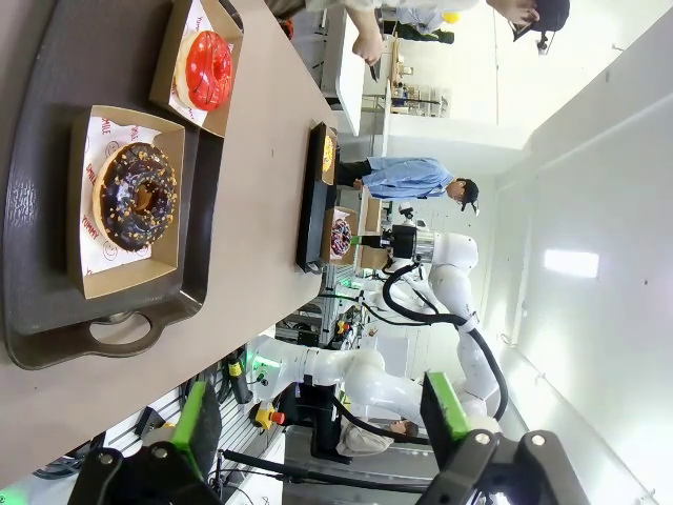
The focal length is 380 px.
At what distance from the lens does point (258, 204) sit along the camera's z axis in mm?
679

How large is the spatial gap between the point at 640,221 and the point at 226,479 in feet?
8.599

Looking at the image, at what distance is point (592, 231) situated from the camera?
8.459 ft

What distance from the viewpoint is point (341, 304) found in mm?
2747

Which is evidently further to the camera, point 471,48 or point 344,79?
point 471,48

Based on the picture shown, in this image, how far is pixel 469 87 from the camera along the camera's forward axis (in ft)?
14.782

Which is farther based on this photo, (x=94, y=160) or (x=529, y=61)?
(x=529, y=61)

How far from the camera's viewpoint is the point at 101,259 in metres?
0.290

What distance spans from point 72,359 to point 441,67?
5.424 metres

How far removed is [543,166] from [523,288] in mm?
1431

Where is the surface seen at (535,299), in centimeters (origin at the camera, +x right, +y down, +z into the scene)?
(219.5, 41.6, 365.2)

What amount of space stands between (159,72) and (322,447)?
356.4 cm

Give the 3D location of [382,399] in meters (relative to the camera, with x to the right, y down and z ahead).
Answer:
(0.148, 0.391, 1.020)

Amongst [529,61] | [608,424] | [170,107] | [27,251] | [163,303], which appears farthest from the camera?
[529,61]

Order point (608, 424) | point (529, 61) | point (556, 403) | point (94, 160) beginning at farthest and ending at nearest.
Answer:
point (529, 61) → point (556, 403) → point (608, 424) → point (94, 160)

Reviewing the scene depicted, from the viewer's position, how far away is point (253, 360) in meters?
1.084

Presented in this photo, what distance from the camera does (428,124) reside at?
14.970 ft

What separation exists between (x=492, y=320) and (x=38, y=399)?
17.508 feet

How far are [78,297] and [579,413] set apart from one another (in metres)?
3.133

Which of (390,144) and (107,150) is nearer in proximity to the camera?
(107,150)

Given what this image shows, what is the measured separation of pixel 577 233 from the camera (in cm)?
285.1

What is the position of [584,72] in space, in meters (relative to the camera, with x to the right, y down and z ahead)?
(3.057, -2.261, 3.464)

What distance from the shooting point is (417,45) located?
470.5cm
